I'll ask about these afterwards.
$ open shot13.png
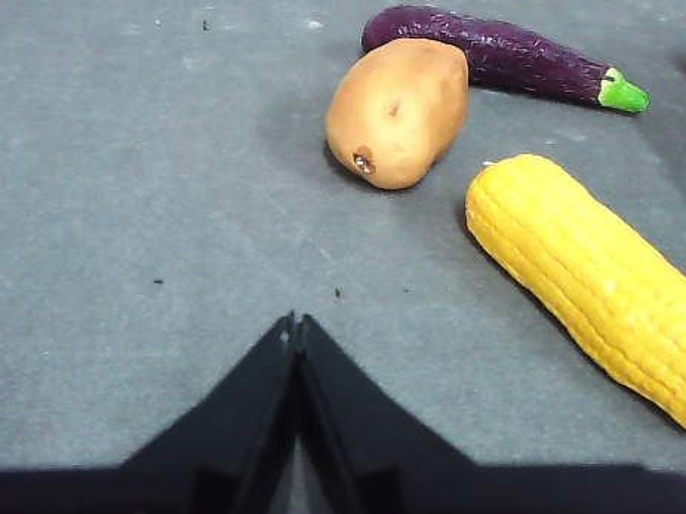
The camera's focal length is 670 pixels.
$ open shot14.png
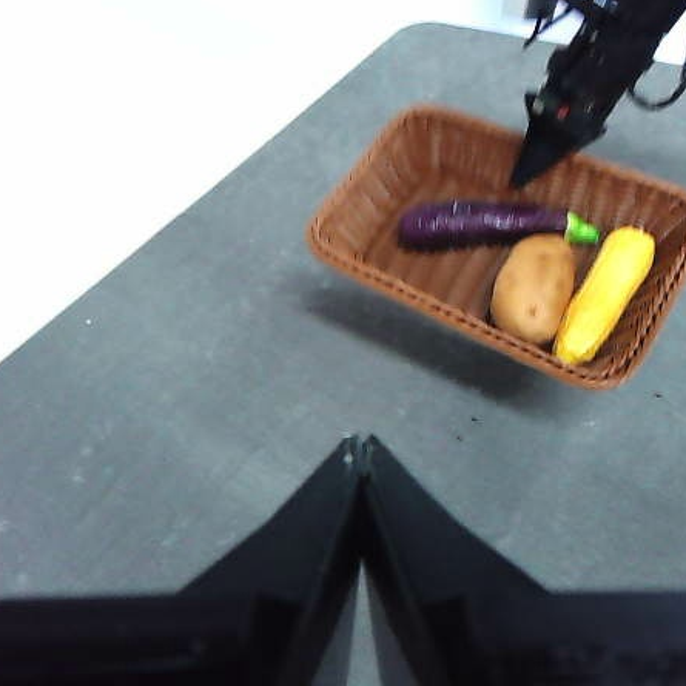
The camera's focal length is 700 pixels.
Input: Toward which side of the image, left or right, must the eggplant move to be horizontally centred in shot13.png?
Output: Left
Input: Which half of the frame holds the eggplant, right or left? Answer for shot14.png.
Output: Right
